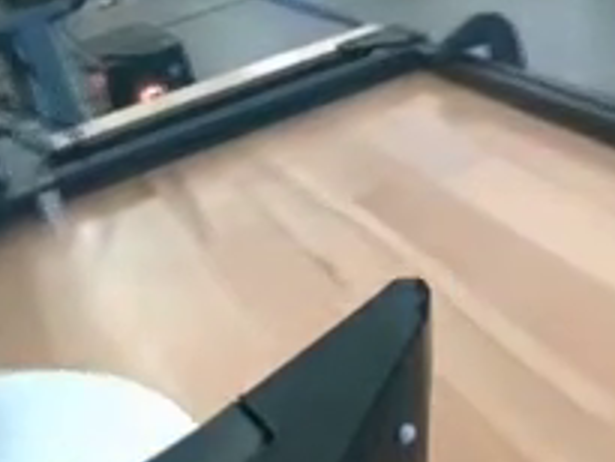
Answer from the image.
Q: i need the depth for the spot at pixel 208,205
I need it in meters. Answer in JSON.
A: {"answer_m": 0.672}
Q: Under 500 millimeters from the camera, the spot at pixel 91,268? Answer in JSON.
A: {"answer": false}
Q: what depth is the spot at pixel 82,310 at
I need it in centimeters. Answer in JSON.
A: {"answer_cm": 58.4}
